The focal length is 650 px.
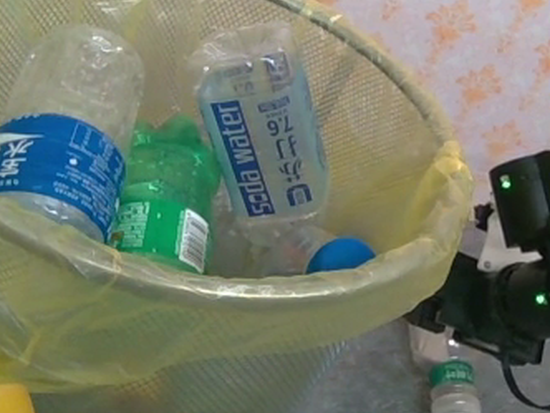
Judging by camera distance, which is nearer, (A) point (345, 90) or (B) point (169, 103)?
(A) point (345, 90)

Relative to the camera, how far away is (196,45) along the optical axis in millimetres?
422

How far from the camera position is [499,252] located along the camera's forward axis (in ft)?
1.669

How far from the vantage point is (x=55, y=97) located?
1.040 feet

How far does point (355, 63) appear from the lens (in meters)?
0.398

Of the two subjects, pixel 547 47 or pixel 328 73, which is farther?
pixel 547 47

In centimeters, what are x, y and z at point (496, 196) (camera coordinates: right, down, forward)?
(16.2, -0.7, 46.5)

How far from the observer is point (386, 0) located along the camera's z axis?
0.635m

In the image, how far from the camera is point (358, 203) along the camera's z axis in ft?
1.304

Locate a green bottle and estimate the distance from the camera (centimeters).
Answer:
(169, 198), 34.1 centimeters

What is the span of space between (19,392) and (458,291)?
17.98 inches

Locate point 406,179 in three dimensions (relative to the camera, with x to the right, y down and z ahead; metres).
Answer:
(0.070, -0.014, 0.343)

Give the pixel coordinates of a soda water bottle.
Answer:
[259, 140]

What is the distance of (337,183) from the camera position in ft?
1.371

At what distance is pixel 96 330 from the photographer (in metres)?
0.232

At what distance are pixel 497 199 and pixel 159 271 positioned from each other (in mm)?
322

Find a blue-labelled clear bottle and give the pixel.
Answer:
(58, 148)

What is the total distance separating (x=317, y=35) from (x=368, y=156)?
0.084 meters

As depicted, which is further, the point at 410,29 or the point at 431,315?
the point at 410,29

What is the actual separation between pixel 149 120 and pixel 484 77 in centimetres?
42.6
